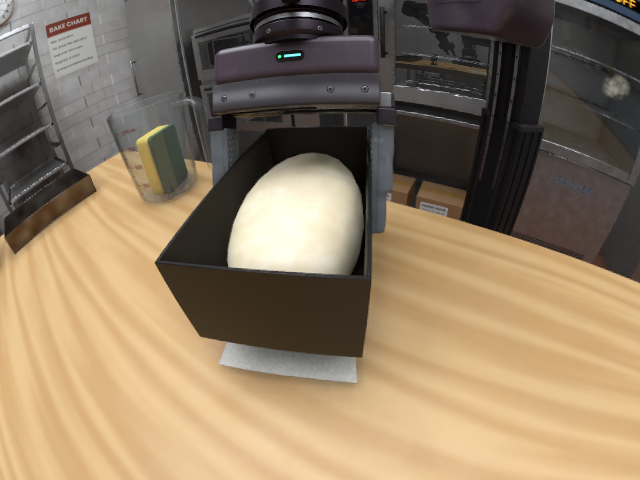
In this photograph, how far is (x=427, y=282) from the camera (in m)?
0.24

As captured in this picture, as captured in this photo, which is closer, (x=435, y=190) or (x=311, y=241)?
(x=311, y=241)

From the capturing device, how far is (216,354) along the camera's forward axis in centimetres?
19.5

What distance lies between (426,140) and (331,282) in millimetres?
2064

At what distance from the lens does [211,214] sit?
17.2 cm

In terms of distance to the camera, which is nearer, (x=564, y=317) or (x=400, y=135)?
(x=564, y=317)

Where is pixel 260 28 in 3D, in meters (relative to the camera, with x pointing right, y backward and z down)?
(-0.039, -0.148, -0.137)

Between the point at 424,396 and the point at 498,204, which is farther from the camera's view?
the point at 498,204

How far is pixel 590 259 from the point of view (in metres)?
1.10

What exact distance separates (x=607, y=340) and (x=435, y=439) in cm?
19.5

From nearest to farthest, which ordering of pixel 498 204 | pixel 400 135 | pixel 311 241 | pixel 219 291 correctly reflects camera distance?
pixel 219 291 → pixel 311 241 → pixel 498 204 → pixel 400 135

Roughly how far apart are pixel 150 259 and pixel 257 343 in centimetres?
20.6

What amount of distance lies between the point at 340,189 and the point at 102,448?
260 millimetres

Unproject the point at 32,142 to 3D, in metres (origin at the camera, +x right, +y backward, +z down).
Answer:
(-2.252, -1.340, -0.764)

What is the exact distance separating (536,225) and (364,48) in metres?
1.56

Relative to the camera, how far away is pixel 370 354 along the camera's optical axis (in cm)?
19.1

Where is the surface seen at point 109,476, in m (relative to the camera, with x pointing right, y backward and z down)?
(-0.145, -0.110, 0.163)

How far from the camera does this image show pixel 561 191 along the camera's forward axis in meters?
1.05

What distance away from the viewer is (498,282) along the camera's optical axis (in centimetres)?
22.9

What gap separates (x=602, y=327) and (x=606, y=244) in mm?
2158

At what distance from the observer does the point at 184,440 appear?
142mm

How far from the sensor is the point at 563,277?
221 mm

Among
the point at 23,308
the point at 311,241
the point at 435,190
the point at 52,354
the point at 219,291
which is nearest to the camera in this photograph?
the point at 219,291
